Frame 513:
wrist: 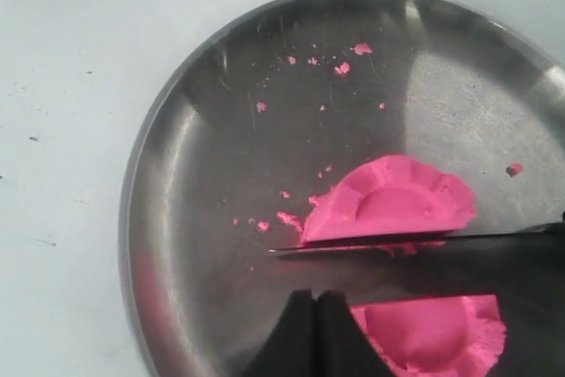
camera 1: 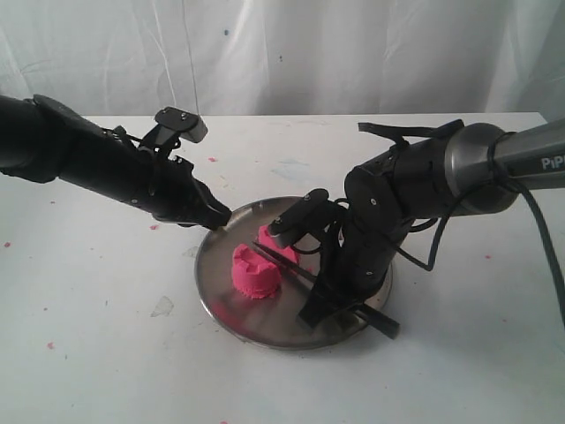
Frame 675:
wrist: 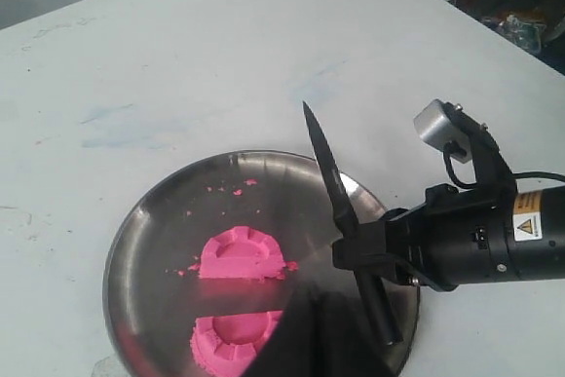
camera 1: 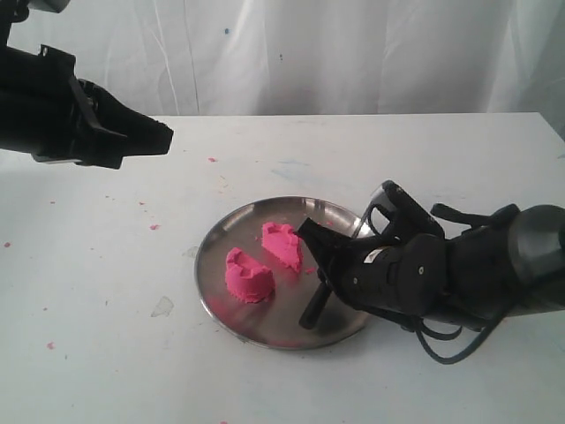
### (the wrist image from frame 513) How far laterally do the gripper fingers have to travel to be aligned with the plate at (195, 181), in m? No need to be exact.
Left 0.05 metres.

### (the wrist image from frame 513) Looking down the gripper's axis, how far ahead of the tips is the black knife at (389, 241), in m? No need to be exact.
0.09 metres.

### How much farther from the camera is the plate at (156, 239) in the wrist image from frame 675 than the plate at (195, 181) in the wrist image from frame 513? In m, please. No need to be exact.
0.21 metres.

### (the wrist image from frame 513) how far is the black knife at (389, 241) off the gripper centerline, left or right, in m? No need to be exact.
Right 0.03 metres.

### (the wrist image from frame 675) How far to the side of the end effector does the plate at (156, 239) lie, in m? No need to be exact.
Left 0.14 metres.

